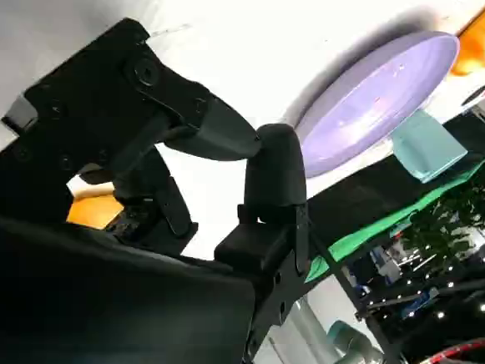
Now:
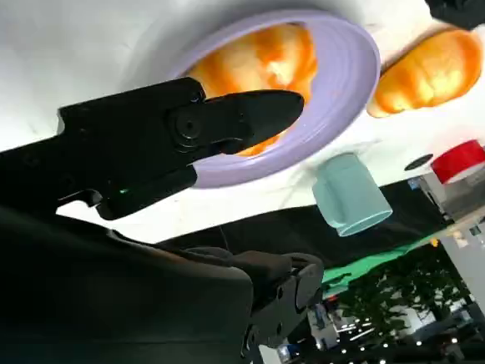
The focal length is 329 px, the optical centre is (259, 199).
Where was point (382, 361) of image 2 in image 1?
[451, 284]
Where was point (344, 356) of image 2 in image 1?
[411, 287]
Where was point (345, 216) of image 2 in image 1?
[427, 167]
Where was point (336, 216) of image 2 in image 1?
[419, 168]
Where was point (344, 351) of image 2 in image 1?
[409, 282]
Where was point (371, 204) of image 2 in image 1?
[446, 150]
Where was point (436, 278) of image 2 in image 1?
out of view
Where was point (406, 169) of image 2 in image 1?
[463, 103]
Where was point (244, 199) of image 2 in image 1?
[332, 171]
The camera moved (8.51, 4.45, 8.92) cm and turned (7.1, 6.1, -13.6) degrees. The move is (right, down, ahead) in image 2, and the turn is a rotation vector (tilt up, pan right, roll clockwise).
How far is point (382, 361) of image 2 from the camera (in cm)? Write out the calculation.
In image 1: (451, 284)
Lens distortion: small
With the camera's turn undone = (451, 284) rotated by (-7.1, -6.1, 13.6) degrees = (385, 362)
Shift in x = 385 - 382 = 3 px, too small to triangulate
Estimated depth ≈ 441.1 cm
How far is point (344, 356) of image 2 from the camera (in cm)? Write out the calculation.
In image 1: (411, 287)
Lens distortion: small
With the camera's turn undone = (411, 287) rotated by (-7.1, -6.1, 13.6) degrees = (347, 358)
Shift in x = 347 - 344 = 3 px, too small to triangulate
Estimated depth ≈ 451.7 cm
